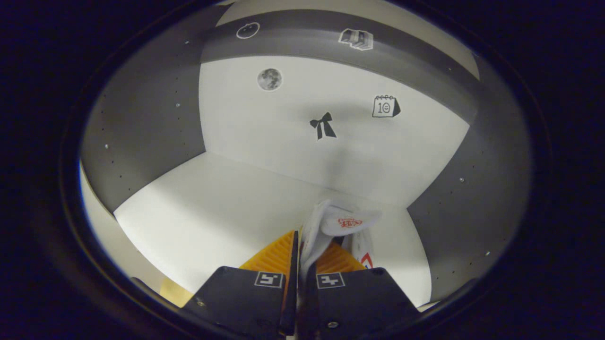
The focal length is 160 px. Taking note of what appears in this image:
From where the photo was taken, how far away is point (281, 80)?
0.171 meters

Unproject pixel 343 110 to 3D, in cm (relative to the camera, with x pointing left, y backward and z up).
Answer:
(-5.4, -18.4, 9.8)

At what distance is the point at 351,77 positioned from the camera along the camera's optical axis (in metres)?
0.148

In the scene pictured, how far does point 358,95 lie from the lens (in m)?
0.163

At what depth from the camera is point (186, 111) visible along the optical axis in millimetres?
192

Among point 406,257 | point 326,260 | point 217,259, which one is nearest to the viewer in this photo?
point 326,260

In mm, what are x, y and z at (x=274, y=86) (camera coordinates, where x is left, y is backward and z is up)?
(42, -179, 143)

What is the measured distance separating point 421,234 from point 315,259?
23.8cm

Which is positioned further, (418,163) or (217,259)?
(418,163)

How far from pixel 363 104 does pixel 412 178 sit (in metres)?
0.172

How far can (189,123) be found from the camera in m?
0.215

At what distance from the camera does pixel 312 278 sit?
68mm

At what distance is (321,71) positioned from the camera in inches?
5.96

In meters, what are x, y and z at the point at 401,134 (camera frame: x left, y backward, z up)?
(-0.141, -0.181, 0.065)

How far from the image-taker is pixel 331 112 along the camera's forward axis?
0.190 m

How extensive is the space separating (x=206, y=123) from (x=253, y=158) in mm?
135

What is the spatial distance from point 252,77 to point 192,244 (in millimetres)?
269

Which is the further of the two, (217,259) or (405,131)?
(405,131)

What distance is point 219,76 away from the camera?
0.568ft

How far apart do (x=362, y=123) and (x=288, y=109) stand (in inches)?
4.28

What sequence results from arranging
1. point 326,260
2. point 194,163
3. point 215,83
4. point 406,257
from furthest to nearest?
1. point 194,163
2. point 215,83
3. point 406,257
4. point 326,260

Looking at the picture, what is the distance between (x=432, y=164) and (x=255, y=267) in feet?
0.958

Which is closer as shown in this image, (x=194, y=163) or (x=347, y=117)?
(x=347, y=117)
